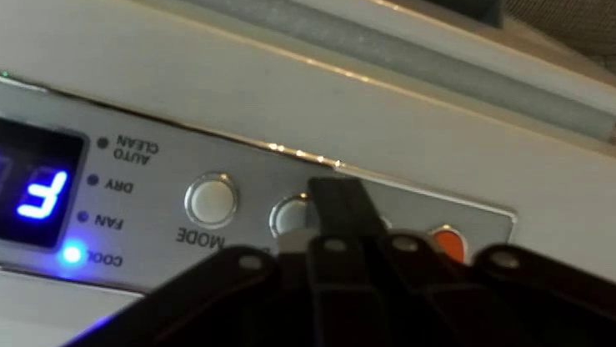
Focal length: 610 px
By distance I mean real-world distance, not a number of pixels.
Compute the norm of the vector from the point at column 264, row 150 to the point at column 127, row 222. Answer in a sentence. A string stretched from the point at column 264, row 150 to the point at column 127, row 222 would measure 4.2 centimeters.
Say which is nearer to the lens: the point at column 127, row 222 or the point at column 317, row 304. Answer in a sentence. Of the point at column 127, row 222 and the point at column 317, row 304, the one in front from the camera's view is the point at column 317, row 304.
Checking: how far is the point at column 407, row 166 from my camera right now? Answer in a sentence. The point at column 407, row 166 sits 19.0 centimeters from the camera.
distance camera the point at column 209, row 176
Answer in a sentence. Measured from the camera, the point at column 209, row 176 is 16.5 centimeters away.
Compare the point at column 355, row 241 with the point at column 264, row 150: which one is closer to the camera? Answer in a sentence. From the camera's viewpoint, the closer of the point at column 355, row 241 and the point at column 264, row 150 is the point at column 355, row 241.
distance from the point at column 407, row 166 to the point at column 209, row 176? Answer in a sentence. Measured in 3D, the distance from the point at column 407, row 166 to the point at column 209, row 176 is 6.1 centimeters.
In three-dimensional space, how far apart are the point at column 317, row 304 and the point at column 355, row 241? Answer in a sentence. The vector from the point at column 317, row 304 to the point at column 355, row 241 has a length of 3.3 centimeters.
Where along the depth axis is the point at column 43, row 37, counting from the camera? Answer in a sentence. Relative to the camera, the point at column 43, row 37 sits at a depth of 14.1 centimeters.
